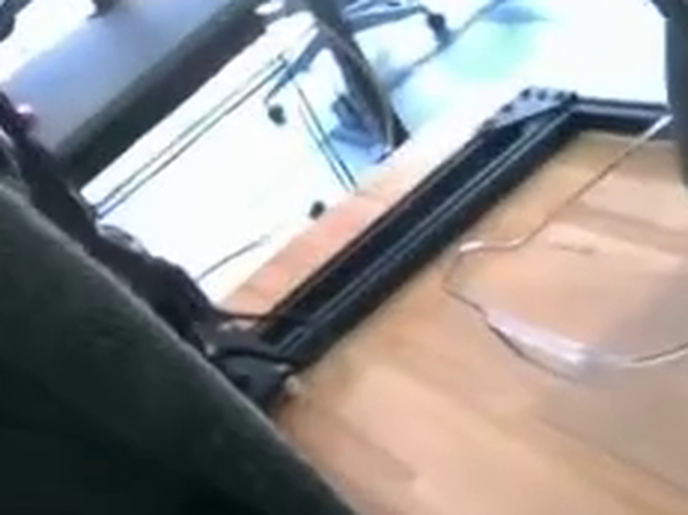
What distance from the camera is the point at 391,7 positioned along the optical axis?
3622 mm

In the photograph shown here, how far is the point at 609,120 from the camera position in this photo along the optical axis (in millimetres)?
813

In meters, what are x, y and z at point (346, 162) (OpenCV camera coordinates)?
(-0.007, -0.294, 3.149)

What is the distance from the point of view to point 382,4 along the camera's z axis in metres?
3.631

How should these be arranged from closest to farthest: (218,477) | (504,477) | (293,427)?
(218,477) → (504,477) → (293,427)

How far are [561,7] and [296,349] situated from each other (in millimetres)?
2728

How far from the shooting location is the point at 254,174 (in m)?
3.424

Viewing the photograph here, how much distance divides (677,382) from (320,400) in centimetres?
24.8

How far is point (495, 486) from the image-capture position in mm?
569

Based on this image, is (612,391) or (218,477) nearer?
(218,477)

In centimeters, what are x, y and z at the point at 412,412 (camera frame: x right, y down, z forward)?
(4.3, 10.4, 65.7)

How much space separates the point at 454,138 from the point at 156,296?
1.192 ft

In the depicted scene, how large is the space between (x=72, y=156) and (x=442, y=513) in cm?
72.2

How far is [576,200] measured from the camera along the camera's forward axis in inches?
29.95

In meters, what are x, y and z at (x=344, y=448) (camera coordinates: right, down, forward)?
(-0.001, 0.130, 0.659)

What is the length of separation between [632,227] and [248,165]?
2.894 m

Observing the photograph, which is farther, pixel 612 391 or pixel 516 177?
pixel 516 177

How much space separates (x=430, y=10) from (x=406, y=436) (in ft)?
10.500

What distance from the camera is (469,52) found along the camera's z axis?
337.7cm

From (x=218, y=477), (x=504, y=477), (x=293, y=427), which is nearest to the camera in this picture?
(x=218, y=477)

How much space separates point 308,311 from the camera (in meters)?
0.803

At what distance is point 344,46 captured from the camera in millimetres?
2881

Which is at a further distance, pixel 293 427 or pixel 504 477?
pixel 293 427
